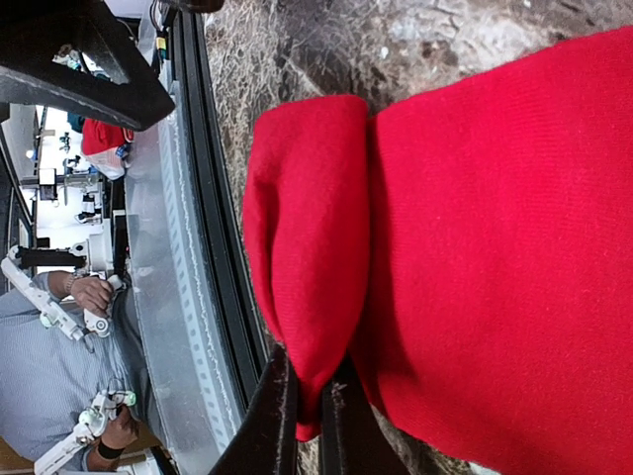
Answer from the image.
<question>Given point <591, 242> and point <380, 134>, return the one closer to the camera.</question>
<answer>Going with point <591, 242>.</answer>
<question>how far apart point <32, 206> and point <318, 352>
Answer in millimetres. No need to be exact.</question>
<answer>The distance is about 3837mm.</answer>
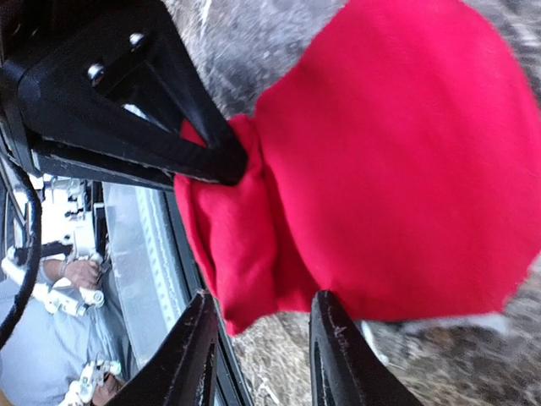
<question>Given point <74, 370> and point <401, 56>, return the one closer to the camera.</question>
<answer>Going with point <401, 56>.</answer>
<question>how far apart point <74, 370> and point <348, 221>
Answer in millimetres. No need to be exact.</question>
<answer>The distance is about 1038mm.</answer>
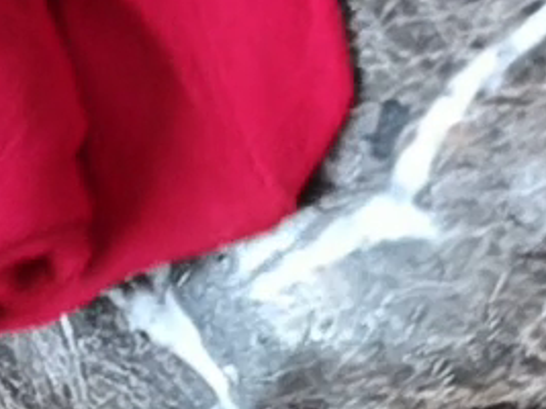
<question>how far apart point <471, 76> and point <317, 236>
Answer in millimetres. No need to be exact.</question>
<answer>The distance is about 31mm.</answer>
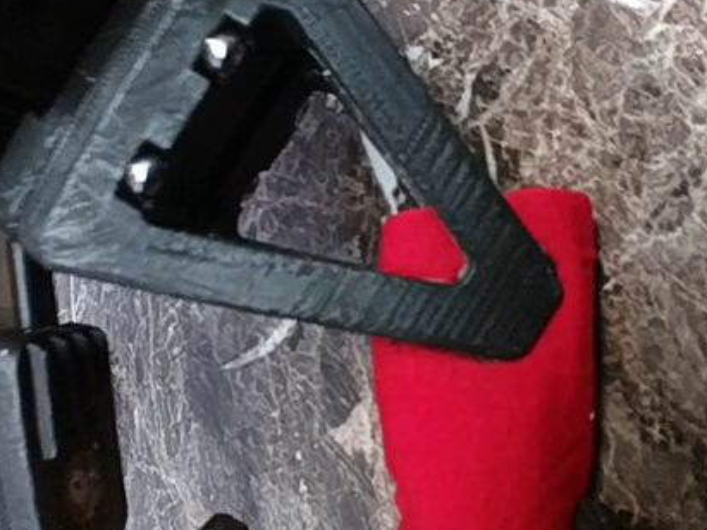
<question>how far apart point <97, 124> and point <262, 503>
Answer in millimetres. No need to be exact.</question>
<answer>The distance is about 130mm.</answer>
